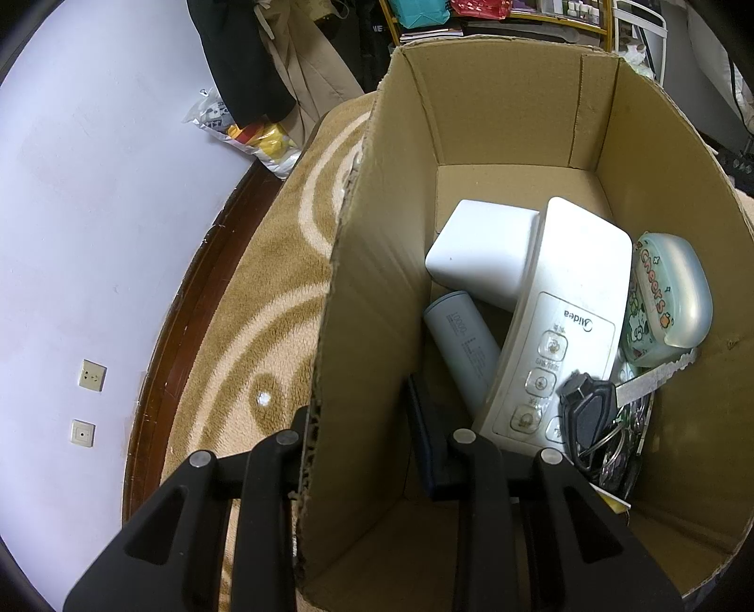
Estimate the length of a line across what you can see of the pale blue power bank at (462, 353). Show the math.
Actual size: about 2.5 cm
Endpoints: (445, 362), (494, 339)
Apparent size = sqrt((494 - 445)^2 + (362 - 339)^2) = 54 px
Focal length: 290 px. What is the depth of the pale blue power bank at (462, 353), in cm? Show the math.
Depth = focal length * actual size / apparent size = 290 * 2.5 / 54 = 13.4 cm
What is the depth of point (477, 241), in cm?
14.0
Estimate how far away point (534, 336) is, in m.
0.092
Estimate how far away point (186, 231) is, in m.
0.816
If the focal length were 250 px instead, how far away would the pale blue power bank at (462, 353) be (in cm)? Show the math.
Depth = focal length * actual size / apparent size = 250 * 2.5 / 54 = 11.6 cm
